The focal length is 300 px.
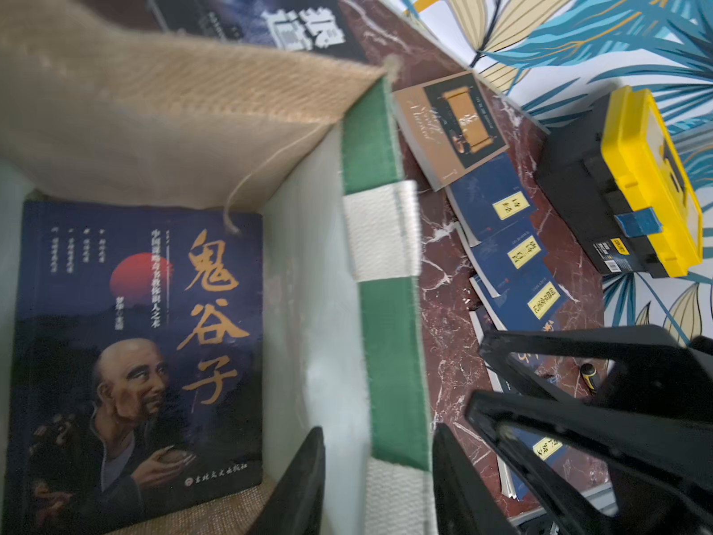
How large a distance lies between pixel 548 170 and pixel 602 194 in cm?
10.6

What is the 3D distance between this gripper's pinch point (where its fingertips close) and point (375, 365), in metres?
0.045

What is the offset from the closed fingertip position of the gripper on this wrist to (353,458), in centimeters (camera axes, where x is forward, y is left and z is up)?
(5.3, 0.9, -3.8)

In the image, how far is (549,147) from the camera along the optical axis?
2.014 ft

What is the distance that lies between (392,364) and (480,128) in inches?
19.38

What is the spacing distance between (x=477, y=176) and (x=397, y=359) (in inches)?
17.60

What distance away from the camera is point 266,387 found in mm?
251

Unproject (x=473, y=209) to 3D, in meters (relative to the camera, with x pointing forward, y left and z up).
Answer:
(0.470, -0.192, 0.087)

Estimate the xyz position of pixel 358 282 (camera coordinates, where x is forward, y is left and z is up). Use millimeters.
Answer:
(143, -2, -7)

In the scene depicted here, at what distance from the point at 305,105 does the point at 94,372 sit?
0.224 meters

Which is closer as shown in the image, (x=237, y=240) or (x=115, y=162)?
(x=115, y=162)

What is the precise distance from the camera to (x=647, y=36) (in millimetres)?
468

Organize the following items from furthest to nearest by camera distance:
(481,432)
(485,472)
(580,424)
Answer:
1. (485,472)
2. (481,432)
3. (580,424)

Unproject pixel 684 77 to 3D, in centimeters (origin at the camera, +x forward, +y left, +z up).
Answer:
(52.3, -63.2, 34.2)

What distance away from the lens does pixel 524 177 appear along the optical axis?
589mm

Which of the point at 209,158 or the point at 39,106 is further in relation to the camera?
the point at 209,158

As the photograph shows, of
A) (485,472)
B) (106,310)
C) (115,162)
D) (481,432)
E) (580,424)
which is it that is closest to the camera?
(580,424)

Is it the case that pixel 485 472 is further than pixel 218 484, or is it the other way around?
pixel 485 472

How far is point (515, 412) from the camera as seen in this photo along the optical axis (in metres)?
0.107

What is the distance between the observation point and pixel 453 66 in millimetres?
514

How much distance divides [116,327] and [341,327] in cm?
17.8

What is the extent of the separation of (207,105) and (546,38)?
0.633 metres

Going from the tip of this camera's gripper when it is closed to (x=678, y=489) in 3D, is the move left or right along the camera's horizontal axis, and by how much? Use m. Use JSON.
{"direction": "right", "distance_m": 0.083}

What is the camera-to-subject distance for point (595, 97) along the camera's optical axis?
59.5 centimetres

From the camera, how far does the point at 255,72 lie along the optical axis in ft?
0.346

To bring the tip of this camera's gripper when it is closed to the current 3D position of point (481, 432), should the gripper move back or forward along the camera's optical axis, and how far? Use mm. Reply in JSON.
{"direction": "forward", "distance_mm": 21}

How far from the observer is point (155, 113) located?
112mm
